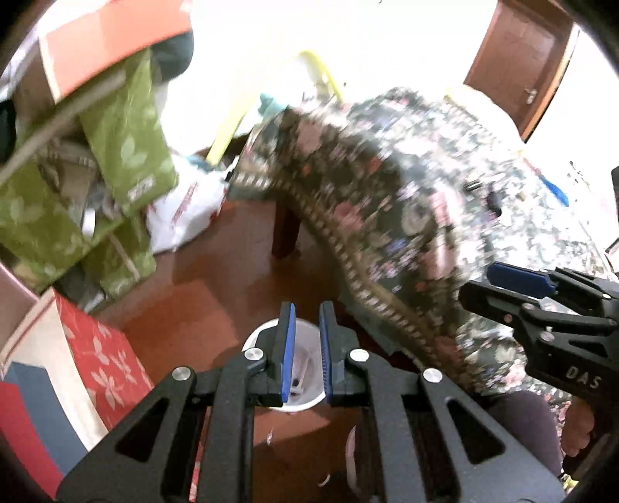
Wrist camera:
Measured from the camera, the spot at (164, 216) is 621 millimetres away.
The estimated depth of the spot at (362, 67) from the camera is 1061 millimetres.
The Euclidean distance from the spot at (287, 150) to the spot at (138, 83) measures 286 millimetres.
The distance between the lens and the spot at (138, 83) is 217 millimetres.
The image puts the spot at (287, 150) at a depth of 388 millimetres.
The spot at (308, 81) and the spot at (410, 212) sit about 1024 millimetres from each other.
